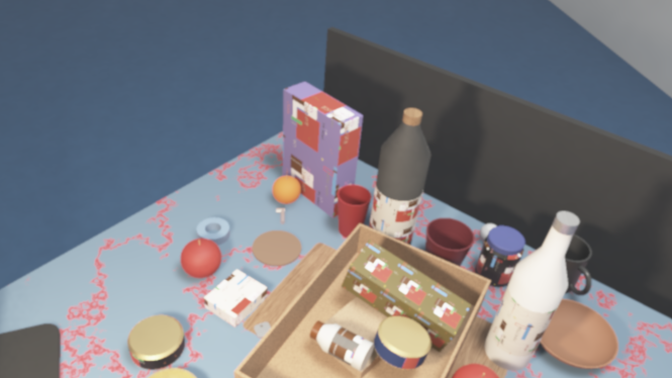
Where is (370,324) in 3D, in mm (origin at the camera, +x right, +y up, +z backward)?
(58, -229, -902)

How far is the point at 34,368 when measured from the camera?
0.812m

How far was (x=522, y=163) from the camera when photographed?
3.935 feet

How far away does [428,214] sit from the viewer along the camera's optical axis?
117.7cm

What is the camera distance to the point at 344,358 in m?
0.817

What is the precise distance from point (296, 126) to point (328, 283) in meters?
0.335

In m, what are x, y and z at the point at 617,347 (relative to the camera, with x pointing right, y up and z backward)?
(0.470, -0.264, -0.895)

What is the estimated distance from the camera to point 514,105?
1.149m

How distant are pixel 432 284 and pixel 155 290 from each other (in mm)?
488

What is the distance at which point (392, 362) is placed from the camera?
0.805 meters

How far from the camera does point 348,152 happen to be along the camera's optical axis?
3.477 feet

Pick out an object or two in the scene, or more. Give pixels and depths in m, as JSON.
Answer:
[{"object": "can", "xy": [156, 342], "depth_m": 0.835}, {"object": "bottle", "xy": [532, 298], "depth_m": 0.777}]

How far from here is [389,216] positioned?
0.987 m
